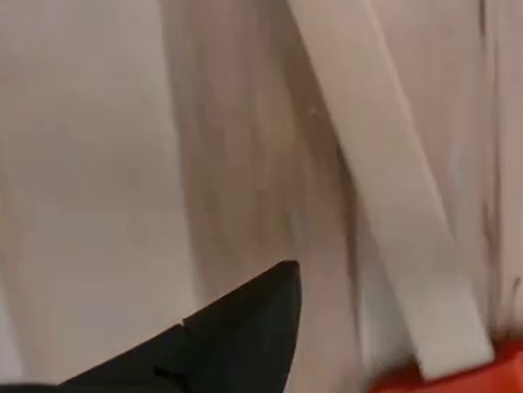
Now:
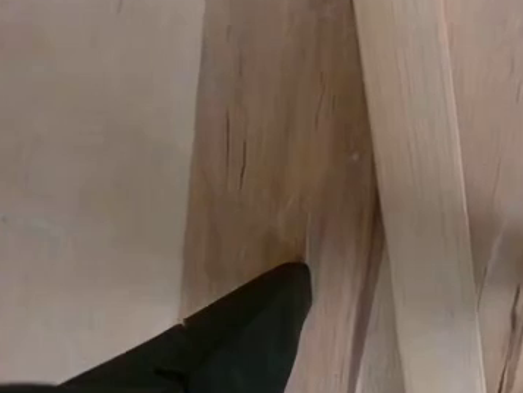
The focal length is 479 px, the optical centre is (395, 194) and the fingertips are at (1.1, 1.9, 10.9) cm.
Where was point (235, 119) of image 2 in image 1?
[204, 100]
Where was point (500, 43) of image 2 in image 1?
out of view
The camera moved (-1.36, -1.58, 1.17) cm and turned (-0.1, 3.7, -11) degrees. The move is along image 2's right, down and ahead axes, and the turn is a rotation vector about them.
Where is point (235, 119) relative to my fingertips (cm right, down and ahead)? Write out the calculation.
In image 1: (204, 100)
Lens distortion: small
Without the rotation = (204, 100) rotated by (0.1, -3.7, 11) degrees = (190, 58)
Shift in y = 58 - 119 = -61 px
Pixels from centre = 58 - 194 = -136 px
Depth = (focal length * move down - pixels from centre * move ahead) / shift = (479 * (-1.58) - (-136) * 1.17) / (-61) = (-756.82 - (-159.12)) / (-61) = -597.7 / (-61) = 9.8 cm
Right of the camera = (x - centre x) * depth / focal length = (235 - 395) * 9.8 / 479 = -3.3 cm
Down from the camera = (y - centre y) * depth / focal length = (119 - 194) * 9.8 / 479 = -1.5 cm
From the fingertips = (right, down, depth) - fingertips = (-3.3, -1.5, 9.8) - (1.1, 1.9, 10.9) = (-4.4, -3.4, -1.1) cm
Between the fingers? no
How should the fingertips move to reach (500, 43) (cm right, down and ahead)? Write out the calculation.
In image 1: out of view, so can't triangulate
Depth ≈ 9.2 cm
Right of the camera = (x - centre x) * depth / focal length = (500 - 395) * 9.2 / 479 = 2.0 cm
Down from the camera = (y - centre y) * depth / focal length = (43 - 194) * 9.2 / 479 = -2.9 cm
From the fingertips = (right, down, depth) - fingertips = (2.0, -2.9, 9.2) - (1.1, 1.9, 10.9) = (0.9, -4.8, -1.7) cm
Between the fingers? no
